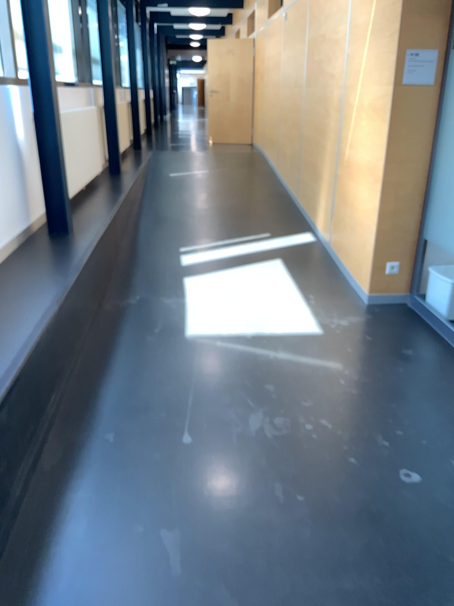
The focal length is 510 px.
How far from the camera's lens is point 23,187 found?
3646 mm

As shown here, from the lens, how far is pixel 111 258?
14.3 feet

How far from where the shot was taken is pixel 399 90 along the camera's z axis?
3381 mm

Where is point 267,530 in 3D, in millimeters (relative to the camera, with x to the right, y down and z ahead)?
(153, 868, 1896)

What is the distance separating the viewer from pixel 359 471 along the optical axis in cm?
219

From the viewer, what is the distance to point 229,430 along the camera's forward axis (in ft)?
8.05

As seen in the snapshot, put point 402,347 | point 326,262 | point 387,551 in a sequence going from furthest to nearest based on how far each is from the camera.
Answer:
point 326,262 > point 402,347 > point 387,551

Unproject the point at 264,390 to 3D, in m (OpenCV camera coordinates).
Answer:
(0.21, 0.51, 2.79)

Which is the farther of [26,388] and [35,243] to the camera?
[35,243]

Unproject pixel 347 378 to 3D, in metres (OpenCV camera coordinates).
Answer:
(0.69, 0.47, 2.91)

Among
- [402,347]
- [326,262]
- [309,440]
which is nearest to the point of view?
[309,440]

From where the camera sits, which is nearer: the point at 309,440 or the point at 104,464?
the point at 104,464

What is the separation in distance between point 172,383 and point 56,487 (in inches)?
35.3

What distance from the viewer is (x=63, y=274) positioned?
3094 mm

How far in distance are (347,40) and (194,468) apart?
3623 mm

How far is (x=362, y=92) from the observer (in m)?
4.07

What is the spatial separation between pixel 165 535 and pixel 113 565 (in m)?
0.21

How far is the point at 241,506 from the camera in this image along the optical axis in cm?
200

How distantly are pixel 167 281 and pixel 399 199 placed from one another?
1.92m

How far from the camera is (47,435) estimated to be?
239 cm

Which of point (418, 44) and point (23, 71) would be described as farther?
point (23, 71)

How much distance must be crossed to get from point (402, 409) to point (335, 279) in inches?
75.6

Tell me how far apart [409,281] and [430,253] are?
0.29 metres
